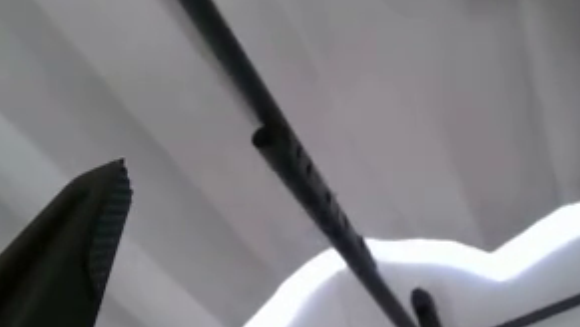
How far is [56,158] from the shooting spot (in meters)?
0.95

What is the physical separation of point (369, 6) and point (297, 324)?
27.18 inches

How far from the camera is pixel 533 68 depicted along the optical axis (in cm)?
98.4

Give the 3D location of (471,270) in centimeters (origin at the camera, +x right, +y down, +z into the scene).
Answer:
(35.3, 20.8, 122.7)

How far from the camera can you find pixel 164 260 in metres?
1.15

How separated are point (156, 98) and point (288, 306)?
57.7 cm

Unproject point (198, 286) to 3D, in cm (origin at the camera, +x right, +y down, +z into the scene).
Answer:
(-16.9, 23.4, 122.5)

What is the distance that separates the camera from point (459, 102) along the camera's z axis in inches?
39.54

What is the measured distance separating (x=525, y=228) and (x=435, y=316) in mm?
246

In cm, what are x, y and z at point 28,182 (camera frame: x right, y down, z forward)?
(-37.7, 3.0, 96.3)

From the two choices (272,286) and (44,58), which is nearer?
(44,58)

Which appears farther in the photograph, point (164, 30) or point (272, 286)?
point (272, 286)

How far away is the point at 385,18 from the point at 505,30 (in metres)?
0.18

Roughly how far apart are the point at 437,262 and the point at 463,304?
0.10m

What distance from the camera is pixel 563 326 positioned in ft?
3.67

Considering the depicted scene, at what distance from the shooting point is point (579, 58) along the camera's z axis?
979 mm

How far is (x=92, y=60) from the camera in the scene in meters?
0.86

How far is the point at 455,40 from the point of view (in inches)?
36.17

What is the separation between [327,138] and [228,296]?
17.08 inches

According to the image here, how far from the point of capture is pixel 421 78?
0.96m

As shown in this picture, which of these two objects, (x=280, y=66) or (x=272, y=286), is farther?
(x=272, y=286)
